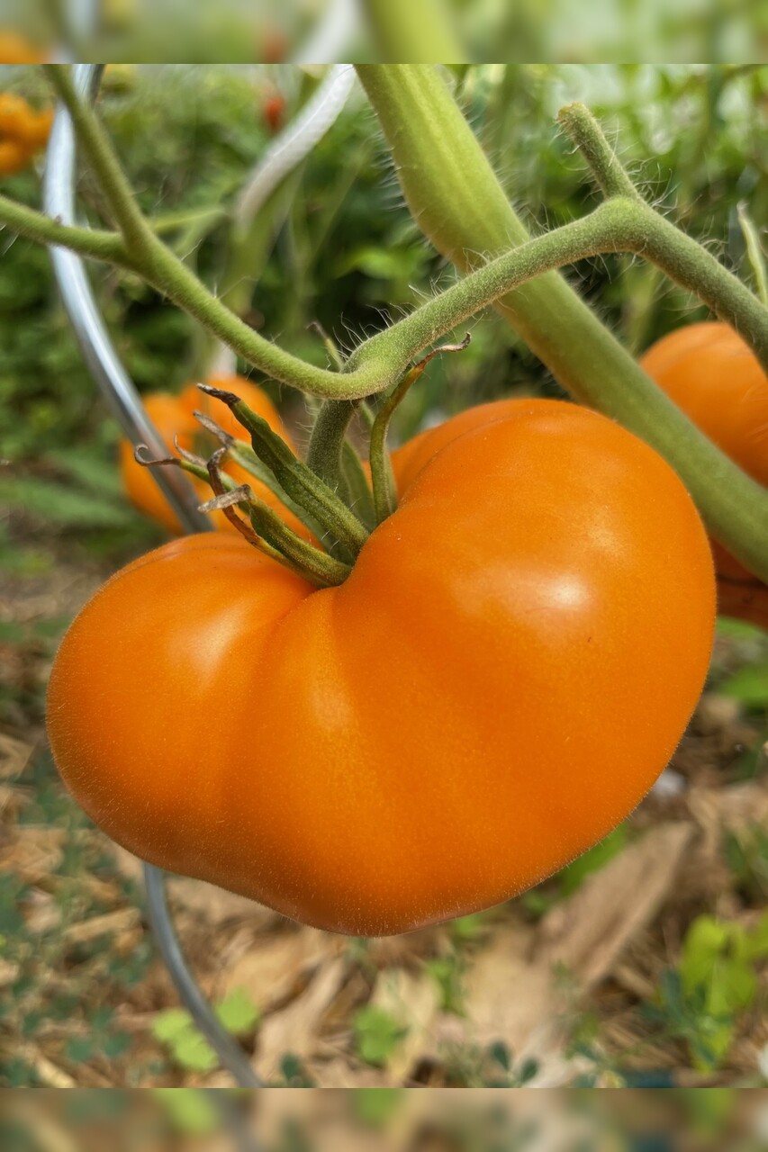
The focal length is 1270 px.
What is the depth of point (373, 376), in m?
0.166
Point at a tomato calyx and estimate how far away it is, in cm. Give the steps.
Pixel: (298, 485)
Edge pixels: (134, 457), (394, 490)
Size in the image = √((394 - 134)² + (490 - 457)²) = 262 px
Actual size ≈ 4.0 cm
Distance from the camera = focal length · actual size / size in the image = 1270 · 4.0 / 262 = 19.4 cm
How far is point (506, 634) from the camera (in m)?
0.174
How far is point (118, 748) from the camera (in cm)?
18.4
